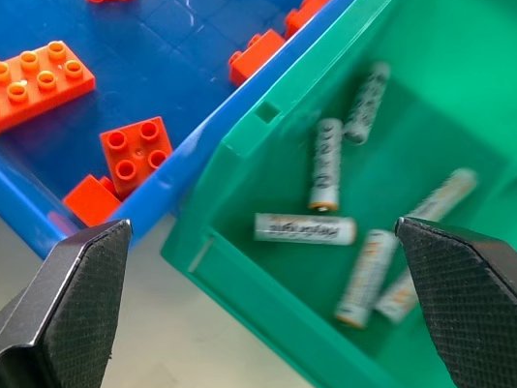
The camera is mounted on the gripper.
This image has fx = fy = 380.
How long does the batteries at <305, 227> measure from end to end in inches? 2.0 in
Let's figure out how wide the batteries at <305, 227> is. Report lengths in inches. 0.6 in
